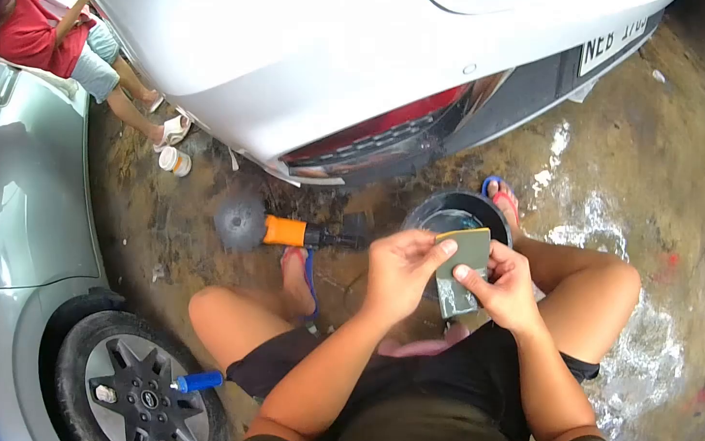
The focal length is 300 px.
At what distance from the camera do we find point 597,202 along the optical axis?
73.2 centimetres

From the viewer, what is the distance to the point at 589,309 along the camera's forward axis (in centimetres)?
33.5

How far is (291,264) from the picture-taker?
34.77 inches

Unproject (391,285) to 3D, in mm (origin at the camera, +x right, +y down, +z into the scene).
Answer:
(44, 75, 337)

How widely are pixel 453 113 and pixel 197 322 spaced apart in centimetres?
53.7

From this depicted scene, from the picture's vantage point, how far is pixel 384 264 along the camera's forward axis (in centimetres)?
34.5

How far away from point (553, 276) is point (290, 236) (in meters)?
0.70

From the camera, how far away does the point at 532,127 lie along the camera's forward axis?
2.743ft

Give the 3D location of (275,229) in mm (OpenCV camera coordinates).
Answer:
(-233, 27, 881)

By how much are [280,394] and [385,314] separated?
17.7 centimetres

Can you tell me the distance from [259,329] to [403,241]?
29.1cm

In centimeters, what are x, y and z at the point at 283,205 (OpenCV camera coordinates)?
(-24.0, -5.2, 101.8)

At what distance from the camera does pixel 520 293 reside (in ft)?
1.04

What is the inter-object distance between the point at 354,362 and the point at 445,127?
0.36 metres

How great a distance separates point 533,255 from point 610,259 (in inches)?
9.06

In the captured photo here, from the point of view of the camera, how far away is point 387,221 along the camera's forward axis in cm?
91.6

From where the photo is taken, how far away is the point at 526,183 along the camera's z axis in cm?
82.1

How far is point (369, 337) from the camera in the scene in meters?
0.34
